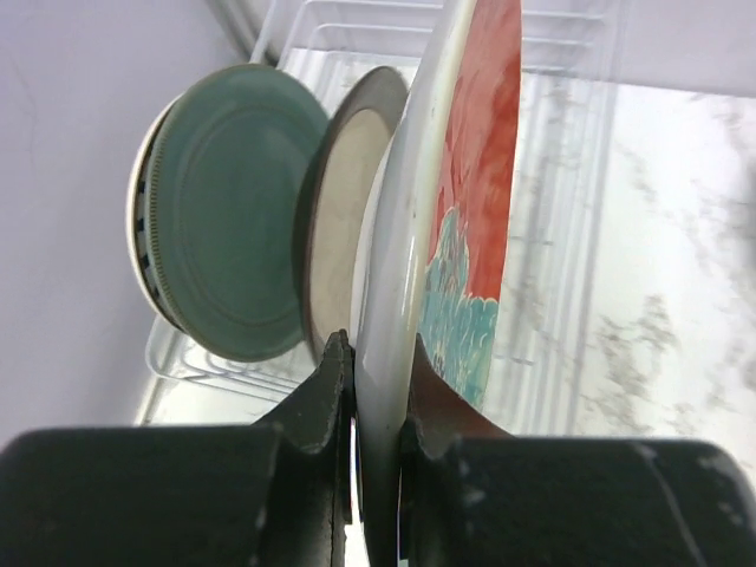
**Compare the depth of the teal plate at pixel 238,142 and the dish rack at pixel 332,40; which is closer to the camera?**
the teal plate

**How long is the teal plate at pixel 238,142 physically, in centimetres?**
~20 centimetres

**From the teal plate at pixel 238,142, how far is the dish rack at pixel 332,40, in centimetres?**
~27 centimetres

